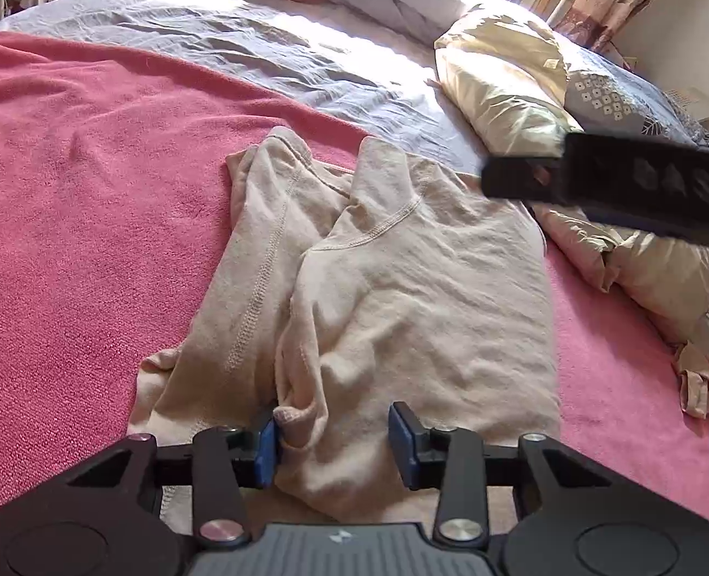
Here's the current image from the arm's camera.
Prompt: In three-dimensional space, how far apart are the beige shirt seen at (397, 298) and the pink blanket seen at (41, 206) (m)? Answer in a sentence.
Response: It comes to 0.197 m.

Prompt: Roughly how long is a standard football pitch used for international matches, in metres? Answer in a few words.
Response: About 105 metres

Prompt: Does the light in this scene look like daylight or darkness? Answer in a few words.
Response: Bright daylight

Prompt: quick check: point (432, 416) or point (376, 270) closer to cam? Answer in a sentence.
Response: It looks like point (432, 416) is nearer.

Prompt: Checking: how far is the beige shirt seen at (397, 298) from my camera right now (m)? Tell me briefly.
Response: Looks like 0.198 m.

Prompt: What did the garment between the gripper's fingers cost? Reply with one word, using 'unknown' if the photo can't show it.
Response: Unknown

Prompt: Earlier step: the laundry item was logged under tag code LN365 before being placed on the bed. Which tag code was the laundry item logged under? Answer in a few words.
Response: Tag code LN365

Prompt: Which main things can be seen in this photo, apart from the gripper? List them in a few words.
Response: Beige garment, pink blanket, grey sheet, pillows

